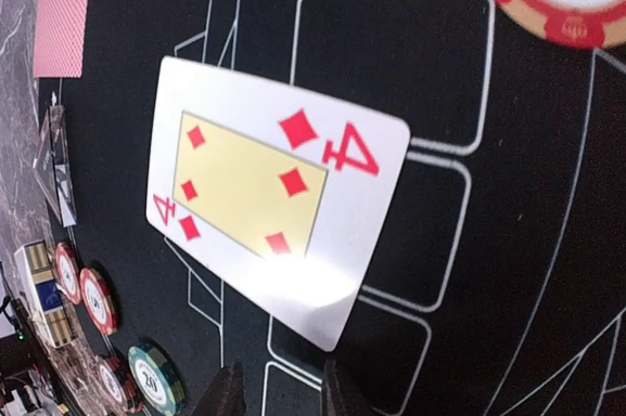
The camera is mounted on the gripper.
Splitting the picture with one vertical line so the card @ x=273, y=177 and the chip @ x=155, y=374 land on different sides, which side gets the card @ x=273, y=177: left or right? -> Right.
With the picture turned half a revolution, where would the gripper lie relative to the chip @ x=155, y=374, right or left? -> Left.
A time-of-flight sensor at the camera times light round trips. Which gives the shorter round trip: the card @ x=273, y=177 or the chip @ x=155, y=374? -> The card.
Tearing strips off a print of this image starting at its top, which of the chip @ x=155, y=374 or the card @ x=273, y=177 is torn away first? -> The card.
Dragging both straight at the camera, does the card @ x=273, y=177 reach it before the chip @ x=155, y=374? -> Yes.
